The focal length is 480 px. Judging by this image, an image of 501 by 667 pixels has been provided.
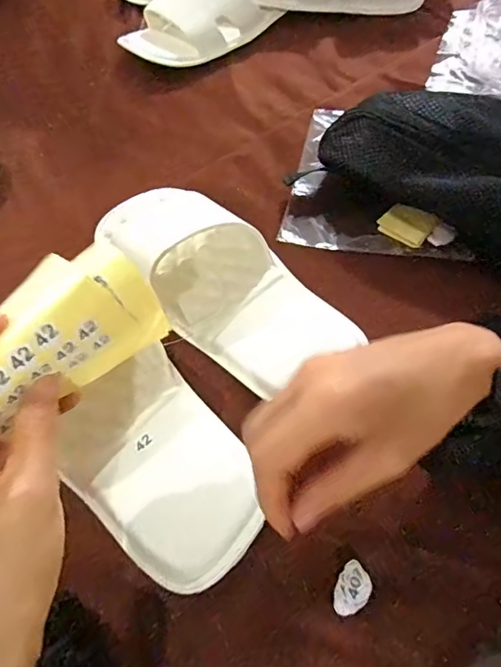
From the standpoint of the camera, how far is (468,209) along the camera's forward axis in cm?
36.7

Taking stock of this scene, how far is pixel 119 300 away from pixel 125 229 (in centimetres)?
15.4

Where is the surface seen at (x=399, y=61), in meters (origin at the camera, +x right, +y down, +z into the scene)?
(0.169, -0.310, 0.498)

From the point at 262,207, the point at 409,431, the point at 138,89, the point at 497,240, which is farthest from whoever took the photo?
the point at 138,89

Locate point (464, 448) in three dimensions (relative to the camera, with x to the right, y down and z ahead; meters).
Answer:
(0.171, 0.090, 0.386)

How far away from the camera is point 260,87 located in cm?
51.3

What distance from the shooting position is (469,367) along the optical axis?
0.769 feet

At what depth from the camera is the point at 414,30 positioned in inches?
20.82

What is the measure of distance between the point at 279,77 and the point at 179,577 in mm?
484

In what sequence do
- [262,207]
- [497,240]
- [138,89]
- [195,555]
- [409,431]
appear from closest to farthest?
[409,431] → [195,555] → [497,240] → [262,207] → [138,89]

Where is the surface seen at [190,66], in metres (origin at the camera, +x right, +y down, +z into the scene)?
(-0.070, -0.311, 0.536)

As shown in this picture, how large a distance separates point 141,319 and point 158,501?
11.4 centimetres

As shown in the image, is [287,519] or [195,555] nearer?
[287,519]

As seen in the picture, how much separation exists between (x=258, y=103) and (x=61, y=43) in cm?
27.0

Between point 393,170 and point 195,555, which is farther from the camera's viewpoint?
point 393,170

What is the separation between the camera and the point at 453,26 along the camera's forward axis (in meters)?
0.508

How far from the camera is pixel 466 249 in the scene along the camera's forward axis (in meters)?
0.371

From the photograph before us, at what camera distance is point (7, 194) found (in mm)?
489

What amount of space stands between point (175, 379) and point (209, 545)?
11.0cm

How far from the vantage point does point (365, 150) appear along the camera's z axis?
40.1cm

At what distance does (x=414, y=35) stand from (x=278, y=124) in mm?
222

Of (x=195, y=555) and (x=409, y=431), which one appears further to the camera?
(x=195, y=555)

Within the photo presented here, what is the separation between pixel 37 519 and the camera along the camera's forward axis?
0.239 m
